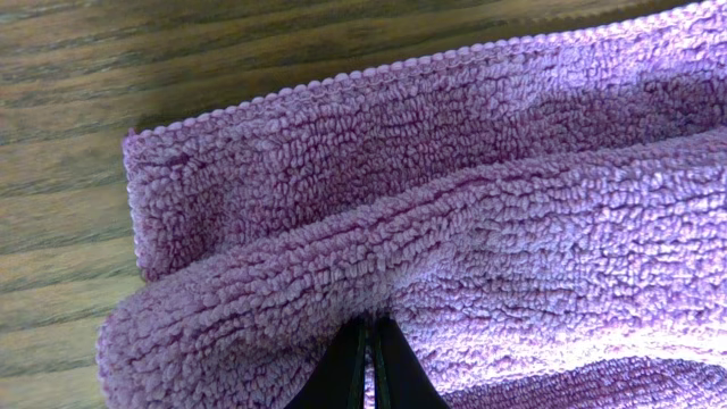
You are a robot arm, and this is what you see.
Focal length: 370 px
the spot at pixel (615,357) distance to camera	92 millimeters
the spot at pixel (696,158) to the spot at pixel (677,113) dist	15 millimeters
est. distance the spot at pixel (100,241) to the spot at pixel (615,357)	127 millimeters
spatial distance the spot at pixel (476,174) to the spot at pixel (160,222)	68 millimeters
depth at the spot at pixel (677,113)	86 millimeters
